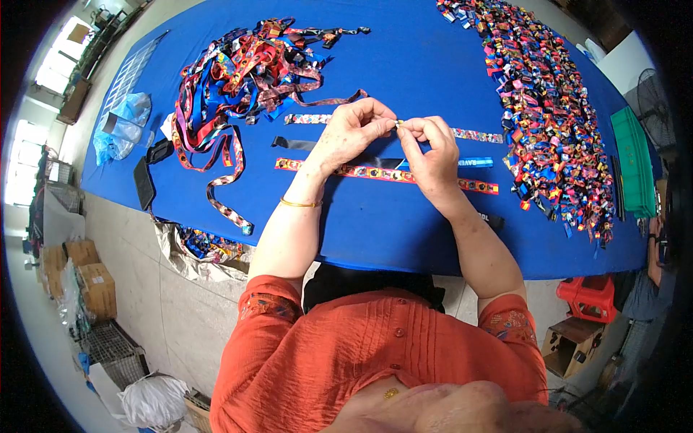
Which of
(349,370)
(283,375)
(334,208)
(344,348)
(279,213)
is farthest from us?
(334,208)

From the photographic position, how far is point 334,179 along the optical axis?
39.9 centimetres

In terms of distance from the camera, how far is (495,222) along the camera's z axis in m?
0.36

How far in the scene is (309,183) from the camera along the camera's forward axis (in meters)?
0.32

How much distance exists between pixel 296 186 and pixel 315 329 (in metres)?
0.20

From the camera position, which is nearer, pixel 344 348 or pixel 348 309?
pixel 344 348

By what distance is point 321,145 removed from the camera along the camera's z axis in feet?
0.99

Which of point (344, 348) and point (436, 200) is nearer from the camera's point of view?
point (344, 348)

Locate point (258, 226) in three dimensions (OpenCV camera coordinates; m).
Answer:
(-0.168, 0.030, 0.410)

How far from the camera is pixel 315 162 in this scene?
1.013 feet

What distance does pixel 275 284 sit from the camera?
323 millimetres

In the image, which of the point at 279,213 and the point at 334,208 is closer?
the point at 279,213

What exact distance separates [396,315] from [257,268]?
0.24m

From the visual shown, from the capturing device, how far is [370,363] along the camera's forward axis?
0.715 ft

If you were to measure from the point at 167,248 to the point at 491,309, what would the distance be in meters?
1.19

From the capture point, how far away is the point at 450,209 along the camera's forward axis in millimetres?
305

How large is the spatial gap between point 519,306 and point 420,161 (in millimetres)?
287

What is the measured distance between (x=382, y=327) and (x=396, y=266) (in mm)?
157

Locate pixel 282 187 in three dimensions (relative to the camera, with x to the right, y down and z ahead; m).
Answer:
(-0.117, -0.046, 0.409)

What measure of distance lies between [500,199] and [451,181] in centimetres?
17.7

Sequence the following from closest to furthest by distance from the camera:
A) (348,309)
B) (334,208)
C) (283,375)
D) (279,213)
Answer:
(283,375) → (348,309) → (279,213) → (334,208)

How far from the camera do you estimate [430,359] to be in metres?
0.21

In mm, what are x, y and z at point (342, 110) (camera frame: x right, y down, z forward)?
(-3, -140, 286)
